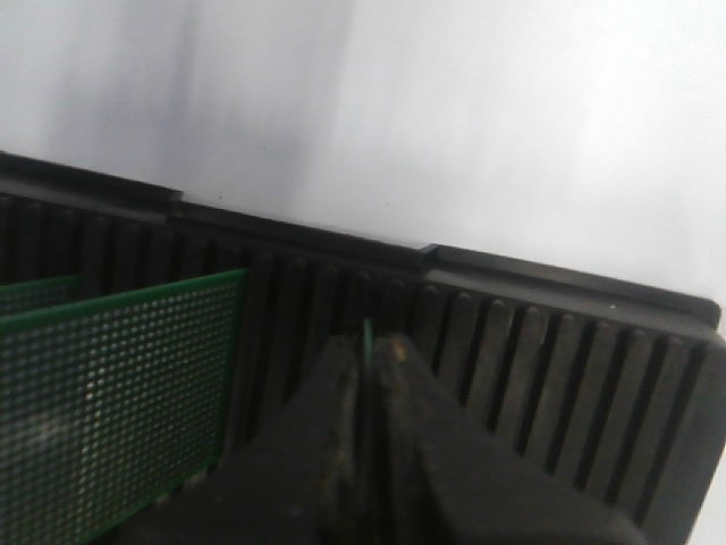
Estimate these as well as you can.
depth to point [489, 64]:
0.171 meters
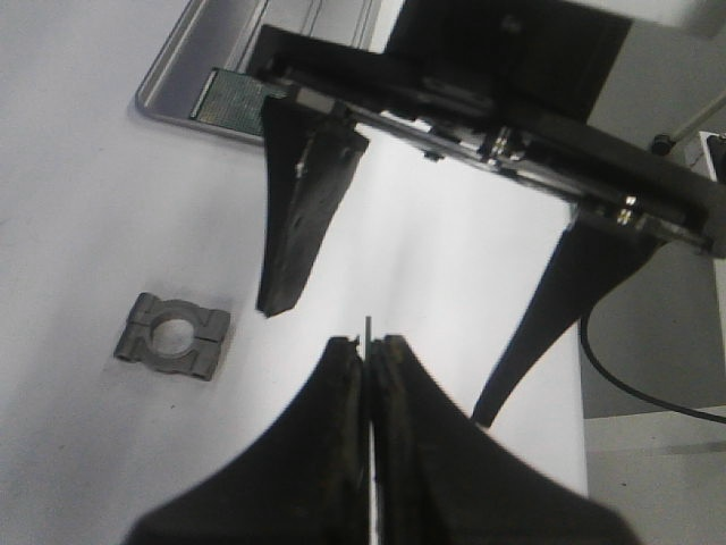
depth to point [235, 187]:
0.363 meters
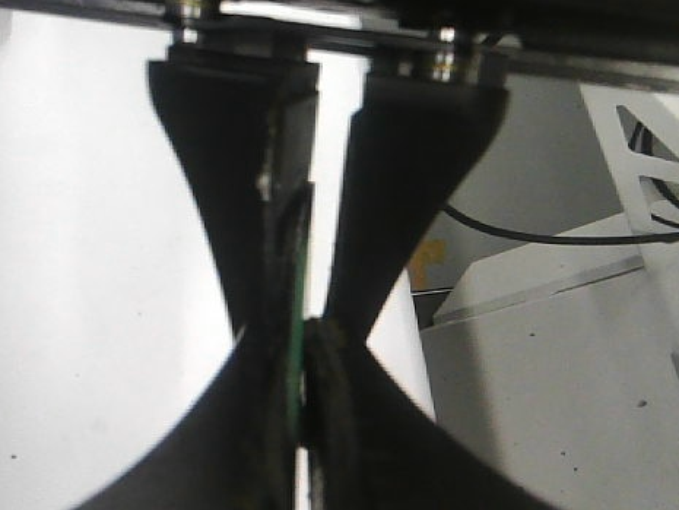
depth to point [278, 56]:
0.127 meters
